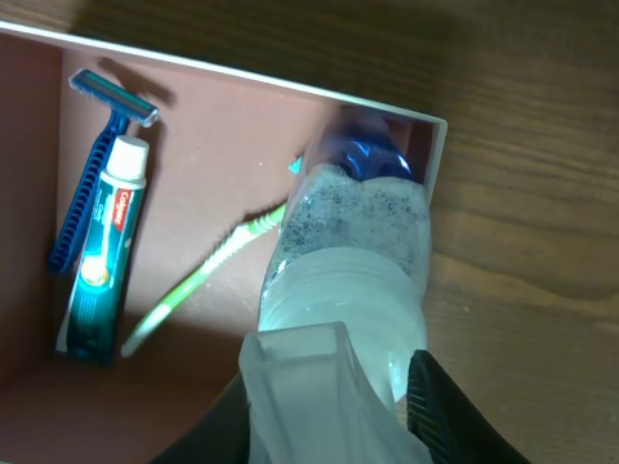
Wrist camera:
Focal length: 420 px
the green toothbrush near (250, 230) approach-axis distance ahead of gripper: 14.1 cm
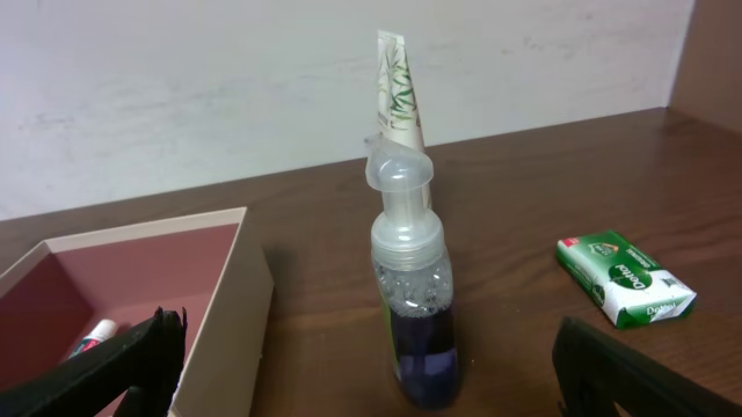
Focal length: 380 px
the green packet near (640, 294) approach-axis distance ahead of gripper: 15.1 cm
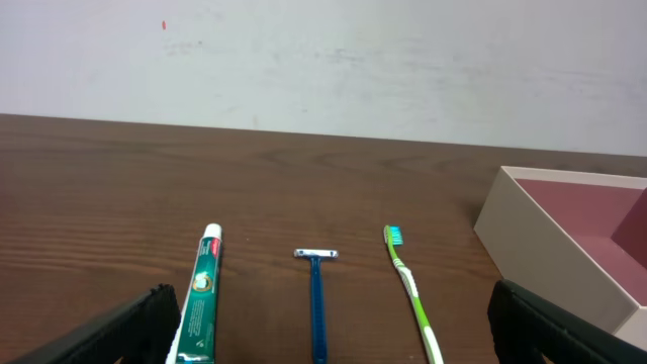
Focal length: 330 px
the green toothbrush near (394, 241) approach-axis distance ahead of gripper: 23.2 cm
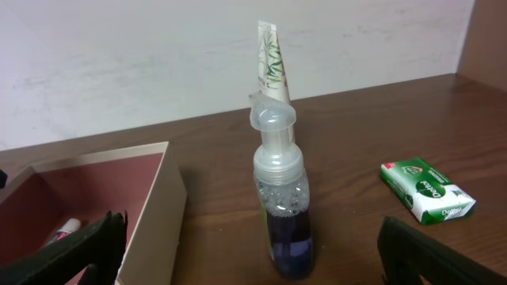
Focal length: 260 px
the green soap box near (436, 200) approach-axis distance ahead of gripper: 15.2 cm
